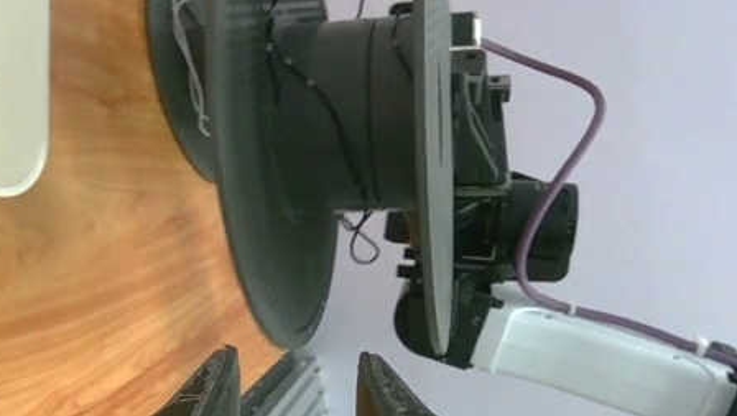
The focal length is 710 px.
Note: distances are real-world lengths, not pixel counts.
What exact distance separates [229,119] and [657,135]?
71.9 centimetres

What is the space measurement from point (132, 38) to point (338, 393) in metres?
0.547

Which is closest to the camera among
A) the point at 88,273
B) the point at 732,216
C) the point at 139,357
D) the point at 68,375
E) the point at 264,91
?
the point at 264,91

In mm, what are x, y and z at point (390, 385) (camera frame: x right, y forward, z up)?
(4, 118, -30)

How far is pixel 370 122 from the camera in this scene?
0.260m

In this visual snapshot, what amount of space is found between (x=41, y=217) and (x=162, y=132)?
189 millimetres

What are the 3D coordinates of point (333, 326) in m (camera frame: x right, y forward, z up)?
(-0.047, 0.905, -0.153)

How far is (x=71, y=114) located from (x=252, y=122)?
0.764ft

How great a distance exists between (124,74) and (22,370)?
0.799 feet

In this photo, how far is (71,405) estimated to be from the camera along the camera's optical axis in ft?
1.200

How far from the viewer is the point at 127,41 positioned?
1.687 feet

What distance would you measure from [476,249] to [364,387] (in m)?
0.407

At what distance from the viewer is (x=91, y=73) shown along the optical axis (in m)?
0.454

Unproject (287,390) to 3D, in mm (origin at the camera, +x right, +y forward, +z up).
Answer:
(-89, 758, -199)

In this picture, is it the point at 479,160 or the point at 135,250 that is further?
the point at 135,250

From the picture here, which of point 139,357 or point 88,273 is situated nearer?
point 88,273

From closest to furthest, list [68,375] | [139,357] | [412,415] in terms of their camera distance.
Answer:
[412,415], [68,375], [139,357]

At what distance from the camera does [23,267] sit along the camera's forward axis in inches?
13.68

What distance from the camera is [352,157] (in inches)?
10.37

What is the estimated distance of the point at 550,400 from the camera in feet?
2.840

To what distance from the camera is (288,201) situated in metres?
0.272

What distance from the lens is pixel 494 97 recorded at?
46.8cm

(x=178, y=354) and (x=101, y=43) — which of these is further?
(x=178, y=354)
